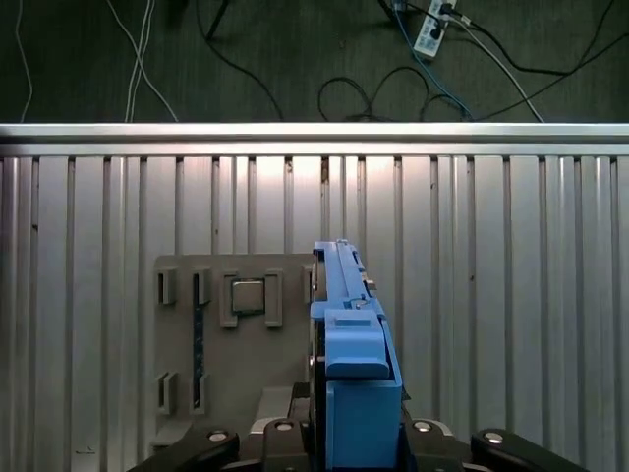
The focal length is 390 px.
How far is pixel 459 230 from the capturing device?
0.424 meters

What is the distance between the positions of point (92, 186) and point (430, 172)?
1.210ft

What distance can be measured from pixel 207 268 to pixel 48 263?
17.7 cm

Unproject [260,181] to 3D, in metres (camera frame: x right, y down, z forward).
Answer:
(-0.056, -0.064, 0.423)

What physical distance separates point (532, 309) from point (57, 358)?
0.516 meters

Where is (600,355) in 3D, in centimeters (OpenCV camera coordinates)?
(31.4, 12.5, 41.9)

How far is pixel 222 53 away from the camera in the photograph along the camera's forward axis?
4.121 feet

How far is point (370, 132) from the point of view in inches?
16.66

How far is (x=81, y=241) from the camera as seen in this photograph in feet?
1.378

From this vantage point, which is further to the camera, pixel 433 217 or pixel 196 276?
pixel 433 217

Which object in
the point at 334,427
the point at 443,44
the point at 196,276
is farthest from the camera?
the point at 443,44

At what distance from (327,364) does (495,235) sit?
374 mm

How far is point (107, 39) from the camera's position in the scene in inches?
50.35

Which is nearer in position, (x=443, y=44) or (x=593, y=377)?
(x=593, y=377)

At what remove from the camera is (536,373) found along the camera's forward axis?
16.46 inches

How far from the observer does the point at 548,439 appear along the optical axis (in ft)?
1.365

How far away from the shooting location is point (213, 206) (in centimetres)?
42.5

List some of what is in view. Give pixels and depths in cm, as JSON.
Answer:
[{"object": "grey fixture tray", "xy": [236, 324], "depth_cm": 40.2}, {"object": "disk", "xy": [352, 364], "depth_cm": 10.4}]
